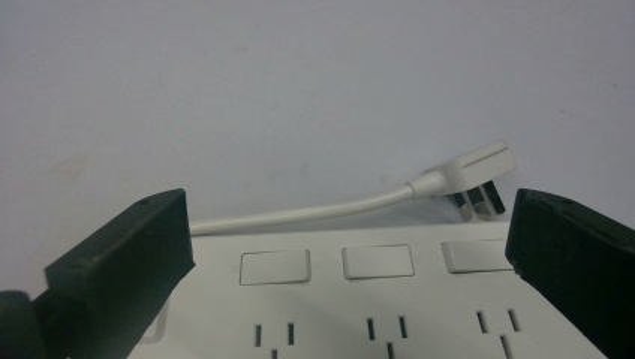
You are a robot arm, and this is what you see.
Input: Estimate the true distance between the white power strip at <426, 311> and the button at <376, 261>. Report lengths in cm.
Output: 2.7 centimetres
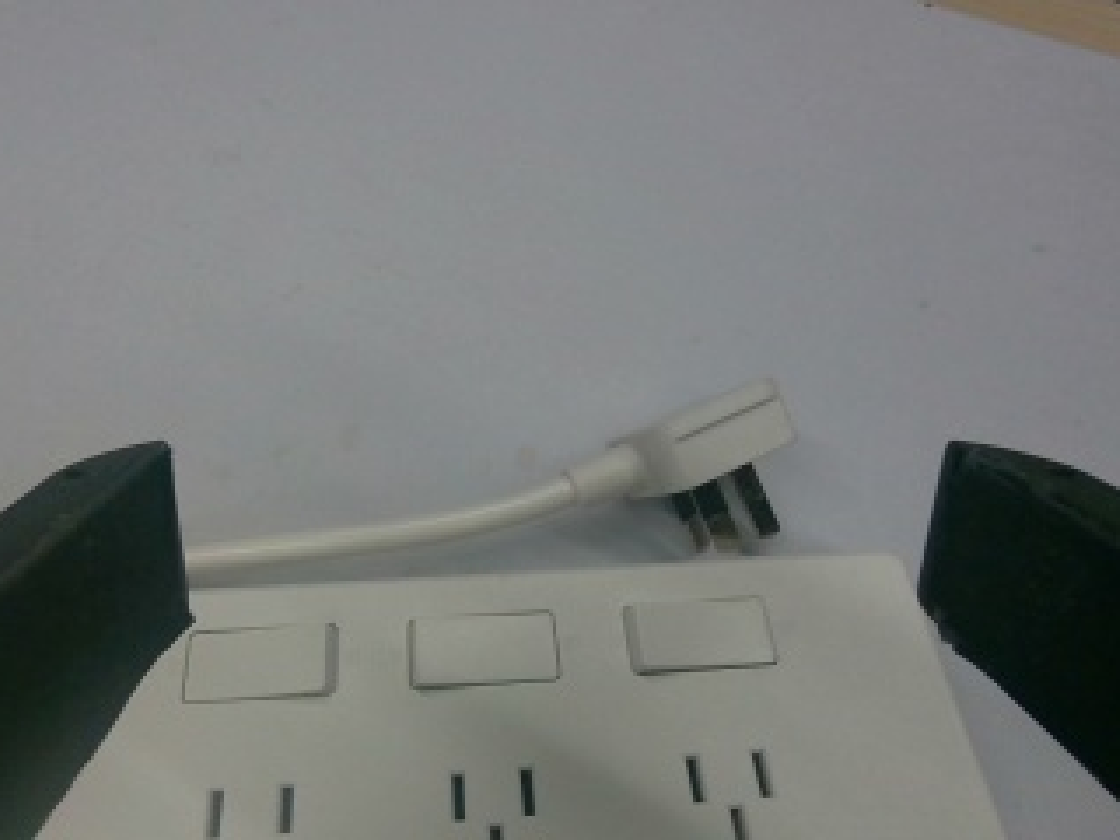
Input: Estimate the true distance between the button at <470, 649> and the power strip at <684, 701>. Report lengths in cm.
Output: 4.2 centimetres
